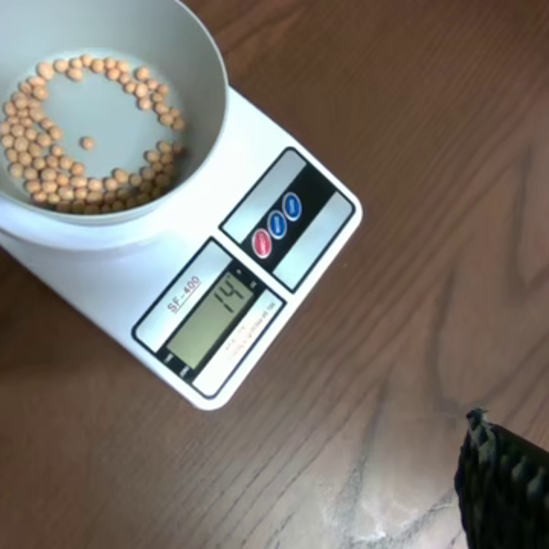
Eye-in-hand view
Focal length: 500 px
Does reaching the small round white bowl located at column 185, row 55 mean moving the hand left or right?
left
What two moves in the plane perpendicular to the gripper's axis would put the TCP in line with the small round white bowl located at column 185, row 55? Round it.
left by 2 cm; up by 6 cm
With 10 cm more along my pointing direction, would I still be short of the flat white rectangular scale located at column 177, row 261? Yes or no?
yes
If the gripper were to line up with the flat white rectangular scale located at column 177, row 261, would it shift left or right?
left
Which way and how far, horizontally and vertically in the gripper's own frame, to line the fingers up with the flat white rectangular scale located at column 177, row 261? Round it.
left by 3 cm; down by 4 cm
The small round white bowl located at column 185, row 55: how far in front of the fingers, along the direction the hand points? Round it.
19 cm
